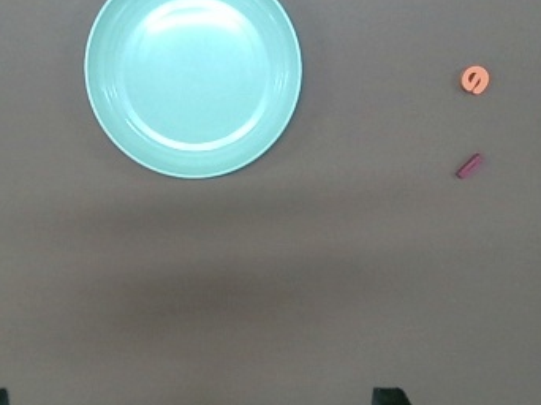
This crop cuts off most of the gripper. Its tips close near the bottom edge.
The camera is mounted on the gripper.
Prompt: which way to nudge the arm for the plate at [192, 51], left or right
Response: left

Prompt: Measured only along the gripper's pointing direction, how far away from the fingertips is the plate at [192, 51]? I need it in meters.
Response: Approx. 0.421 m.

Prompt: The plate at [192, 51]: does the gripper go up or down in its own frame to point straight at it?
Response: Up.

